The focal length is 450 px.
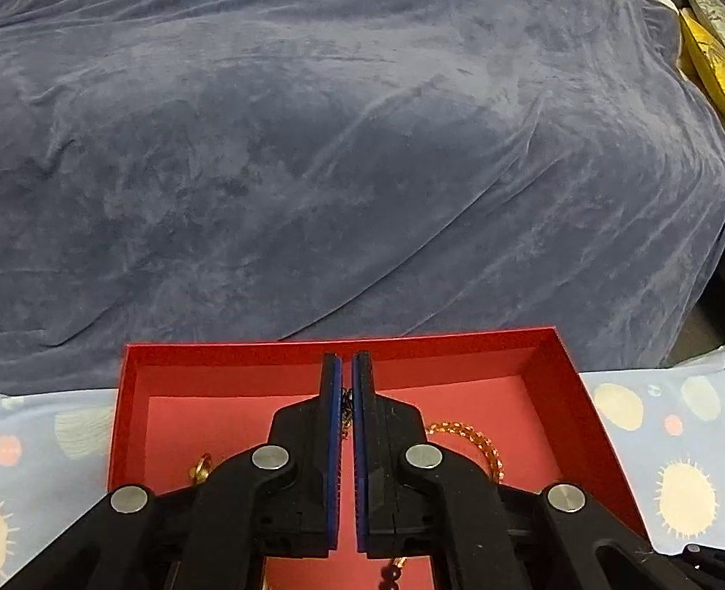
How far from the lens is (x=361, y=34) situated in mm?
697

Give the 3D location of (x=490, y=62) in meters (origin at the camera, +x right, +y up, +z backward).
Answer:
(0.241, 0.423, -0.737)

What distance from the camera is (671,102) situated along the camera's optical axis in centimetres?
83.3

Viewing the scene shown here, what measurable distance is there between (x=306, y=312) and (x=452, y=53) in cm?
52.2

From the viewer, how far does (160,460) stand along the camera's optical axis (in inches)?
8.16

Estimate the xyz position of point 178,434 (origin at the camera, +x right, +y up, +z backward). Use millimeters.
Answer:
(-96, -75, -219)

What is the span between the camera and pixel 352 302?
0.684 meters

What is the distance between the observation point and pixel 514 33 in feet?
2.682

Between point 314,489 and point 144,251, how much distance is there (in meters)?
0.598

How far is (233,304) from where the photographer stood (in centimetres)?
64.6

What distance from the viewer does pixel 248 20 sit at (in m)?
0.670

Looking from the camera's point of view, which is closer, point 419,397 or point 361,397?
point 361,397

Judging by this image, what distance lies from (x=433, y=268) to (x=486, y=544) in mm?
640

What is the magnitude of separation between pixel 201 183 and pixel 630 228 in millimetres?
737

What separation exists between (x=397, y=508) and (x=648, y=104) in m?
1.062

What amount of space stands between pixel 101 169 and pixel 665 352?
1149 millimetres

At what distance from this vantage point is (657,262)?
31.13 inches

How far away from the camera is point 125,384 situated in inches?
7.40

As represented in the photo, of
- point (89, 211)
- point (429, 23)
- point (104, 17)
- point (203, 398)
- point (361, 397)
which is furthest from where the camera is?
point (429, 23)

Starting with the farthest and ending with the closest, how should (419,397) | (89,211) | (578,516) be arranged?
(89,211), (419,397), (578,516)

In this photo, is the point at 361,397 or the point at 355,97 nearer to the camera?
the point at 361,397

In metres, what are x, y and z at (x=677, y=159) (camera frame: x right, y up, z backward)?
(0.640, 0.256, -0.726)

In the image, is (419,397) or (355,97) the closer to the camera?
(419,397)
